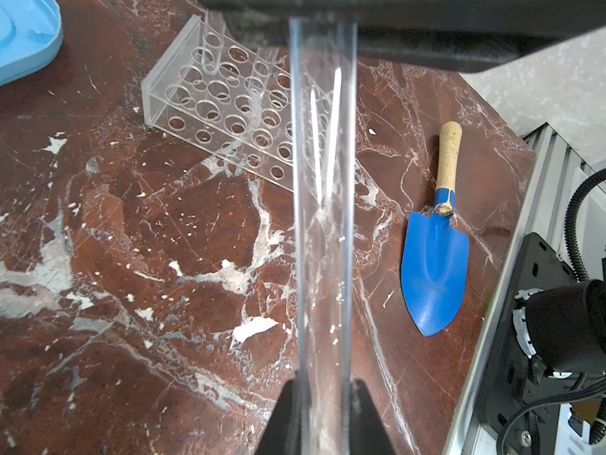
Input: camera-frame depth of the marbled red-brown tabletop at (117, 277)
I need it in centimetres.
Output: approximately 19.2 centimetres
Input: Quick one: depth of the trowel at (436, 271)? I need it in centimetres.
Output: approximately 26.6 centimetres
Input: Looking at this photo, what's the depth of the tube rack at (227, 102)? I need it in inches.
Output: approximately 10.1 inches
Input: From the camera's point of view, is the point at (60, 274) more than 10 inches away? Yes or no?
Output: no
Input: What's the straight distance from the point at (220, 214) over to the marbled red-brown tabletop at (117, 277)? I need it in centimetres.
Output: approximately 6.8 centimetres
